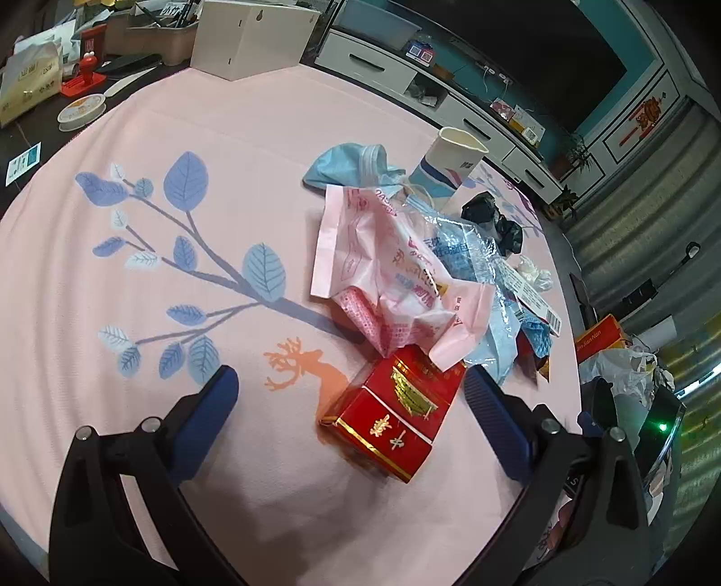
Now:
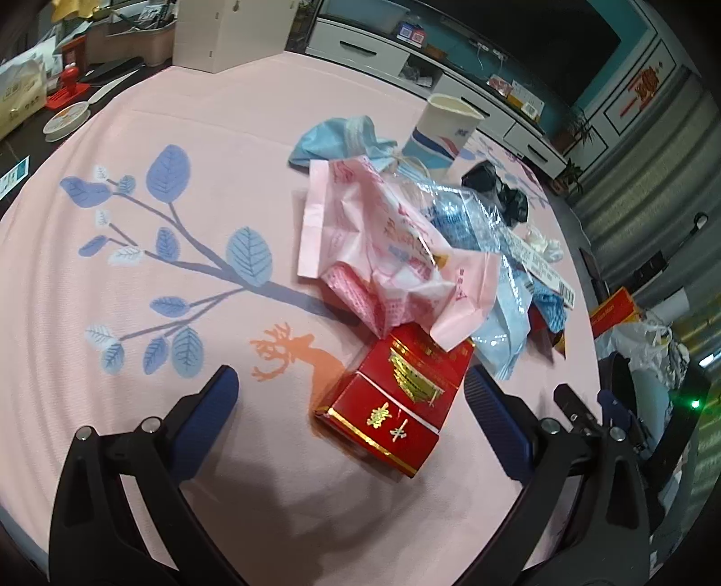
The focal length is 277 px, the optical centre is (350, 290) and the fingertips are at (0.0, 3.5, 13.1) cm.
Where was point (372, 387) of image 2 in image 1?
[376, 400]
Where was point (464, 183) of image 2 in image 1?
[464, 213]
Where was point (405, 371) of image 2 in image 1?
[404, 388]
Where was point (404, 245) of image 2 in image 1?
[411, 274]
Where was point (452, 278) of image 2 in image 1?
[450, 306]
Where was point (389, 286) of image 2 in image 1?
[396, 312]
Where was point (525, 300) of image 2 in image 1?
[514, 328]
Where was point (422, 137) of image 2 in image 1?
[429, 168]
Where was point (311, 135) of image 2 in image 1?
[326, 158]
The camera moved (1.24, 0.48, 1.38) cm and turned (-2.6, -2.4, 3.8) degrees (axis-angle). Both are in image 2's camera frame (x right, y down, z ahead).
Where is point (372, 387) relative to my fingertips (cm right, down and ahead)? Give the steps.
In image 1: (376, 400)
Lens distortion: small
With the camera's turn undone = (376, 400) rotated by (2.6, 2.4, -3.8) degrees = (394, 384)
Parallax in x = 394 - 372 = 22 px
Pixels from centre = 394 - 350 = 44 px
Depth = (focal length × move right - pixels from centre × move ahead) / parallax = (277 × 1.24 - 44 × 1.38) / 22 = (343.48 - 60.72) / 22 = 282.76 / 22 = 12.9 cm
Right of the camera ≈ 1.1 cm
Down from the camera ≈ 4.7 cm
From the fingertips = (right, down, depth) - fingertips = (1.1, 4.7, 12.9) - (0.0, 3.5, 13.1) = (1.1, 1.2, -0.2) cm
Would closing now pinch that exact spot? maybe
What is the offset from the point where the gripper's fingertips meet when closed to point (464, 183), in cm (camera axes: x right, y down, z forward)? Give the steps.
In image 1: (464, 213)
Lens distortion: too large to triangulate
Depth by eye ≈ 25.1 cm
Right of the camera ≈ 11.7 cm
Down from the camera ≈ -11.0 cm
From the fingertips = (right, down, depth) - fingertips = (11.7, -11.0, 25.1) - (0.0, 3.5, 13.1) = (11.7, -14.5, 12.0) cm
Would closing now pinch that exact spot? no
